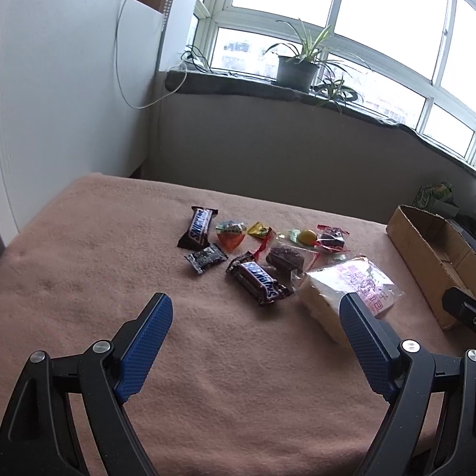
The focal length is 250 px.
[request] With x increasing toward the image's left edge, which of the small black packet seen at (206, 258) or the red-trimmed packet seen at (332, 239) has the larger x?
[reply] the small black packet
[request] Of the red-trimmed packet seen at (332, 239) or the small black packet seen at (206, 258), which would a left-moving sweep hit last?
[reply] the small black packet
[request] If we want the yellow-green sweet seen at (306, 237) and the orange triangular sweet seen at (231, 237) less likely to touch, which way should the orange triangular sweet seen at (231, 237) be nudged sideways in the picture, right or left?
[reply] left
